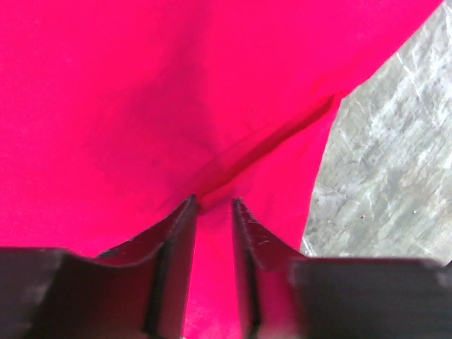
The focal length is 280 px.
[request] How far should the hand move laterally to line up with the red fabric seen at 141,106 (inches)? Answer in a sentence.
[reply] The arm's lateral step to align the jaws with the red fabric seen at 141,106 is 1.4 inches to the left.
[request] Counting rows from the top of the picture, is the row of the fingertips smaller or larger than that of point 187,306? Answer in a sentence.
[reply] The row number is smaller for the fingertips.
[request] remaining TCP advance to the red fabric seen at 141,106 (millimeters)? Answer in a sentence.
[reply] Projected onto the approach axis, the distance from the fingertips to the red fabric seen at 141,106 comes to 27 millimeters.
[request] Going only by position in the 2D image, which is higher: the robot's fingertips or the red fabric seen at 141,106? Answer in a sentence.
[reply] The red fabric seen at 141,106 is higher in the 2D image.
